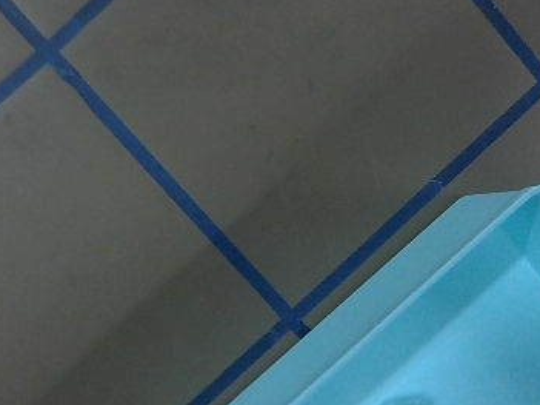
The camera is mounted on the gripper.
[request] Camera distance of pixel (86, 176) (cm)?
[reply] 46.8 cm
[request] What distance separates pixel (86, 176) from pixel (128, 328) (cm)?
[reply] 10.7 cm
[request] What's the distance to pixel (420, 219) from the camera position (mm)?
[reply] 494 mm
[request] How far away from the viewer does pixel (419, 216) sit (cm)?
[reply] 49.4 cm
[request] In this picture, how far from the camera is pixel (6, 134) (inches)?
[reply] 18.1 in
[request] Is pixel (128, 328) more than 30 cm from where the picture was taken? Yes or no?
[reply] yes
